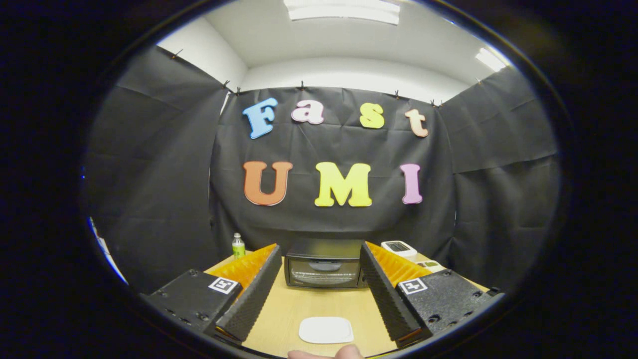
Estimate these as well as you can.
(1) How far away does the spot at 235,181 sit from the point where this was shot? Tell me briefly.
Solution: Close to 0.899 meters.
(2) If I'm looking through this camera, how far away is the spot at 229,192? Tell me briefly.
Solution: 0.877 meters or so.
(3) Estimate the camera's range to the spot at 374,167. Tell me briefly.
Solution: About 1.021 meters.
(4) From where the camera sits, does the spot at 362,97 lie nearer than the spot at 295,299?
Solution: no
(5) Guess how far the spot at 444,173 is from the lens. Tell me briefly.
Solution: Depth: 0.996 meters.
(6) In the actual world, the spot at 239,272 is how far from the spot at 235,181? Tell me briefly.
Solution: The distance is about 0.960 meters.
